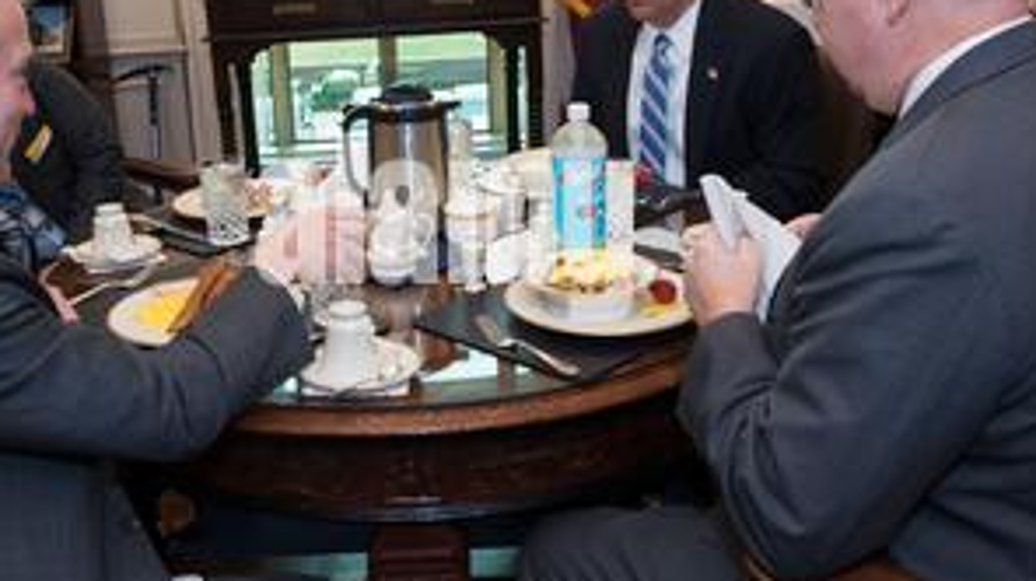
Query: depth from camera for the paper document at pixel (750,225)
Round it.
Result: Estimated at 2.05 meters.
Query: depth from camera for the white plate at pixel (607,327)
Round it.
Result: Estimated at 2.10 meters.
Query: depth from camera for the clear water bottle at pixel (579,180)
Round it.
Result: Estimated at 2.29 meters.
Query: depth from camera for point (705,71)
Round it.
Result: Estimated at 3.02 meters.
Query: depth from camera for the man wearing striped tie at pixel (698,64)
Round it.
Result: Estimated at 3.03 meters.
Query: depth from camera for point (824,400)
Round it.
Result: Estimated at 1.68 meters.
